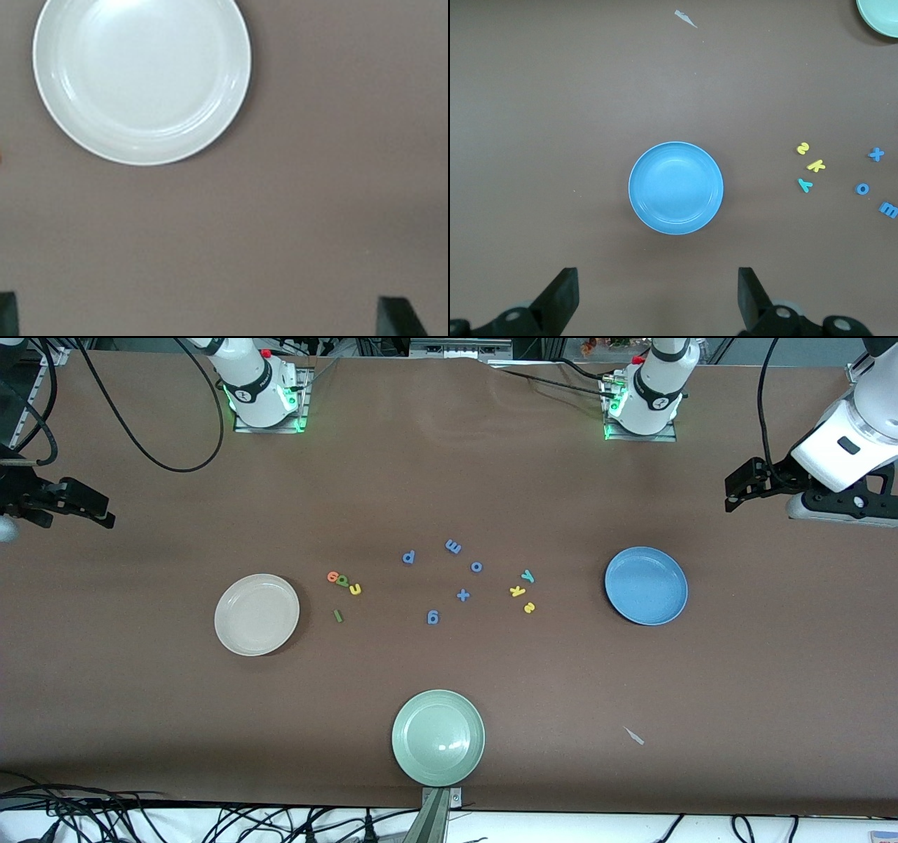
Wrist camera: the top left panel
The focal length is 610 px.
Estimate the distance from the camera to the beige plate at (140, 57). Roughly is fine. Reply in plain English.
Maybe 57 centimeters.
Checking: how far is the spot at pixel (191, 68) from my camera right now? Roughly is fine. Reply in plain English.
Somewhere near 57 centimeters.
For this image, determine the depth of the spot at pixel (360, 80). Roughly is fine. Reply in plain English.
Looks like 56 centimeters.
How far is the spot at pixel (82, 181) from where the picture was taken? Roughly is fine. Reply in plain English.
I'd say 61 centimeters.
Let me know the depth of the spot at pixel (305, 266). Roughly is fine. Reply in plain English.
The camera is 62 centimeters from the spot at pixel (305, 266).
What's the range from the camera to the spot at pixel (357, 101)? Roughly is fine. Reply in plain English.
Maybe 57 centimeters.
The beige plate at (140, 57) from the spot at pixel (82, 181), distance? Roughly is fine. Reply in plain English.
About 14 centimeters, straight-line.
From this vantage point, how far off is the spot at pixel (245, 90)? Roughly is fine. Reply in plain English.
Roughly 55 centimeters from the viewpoint.
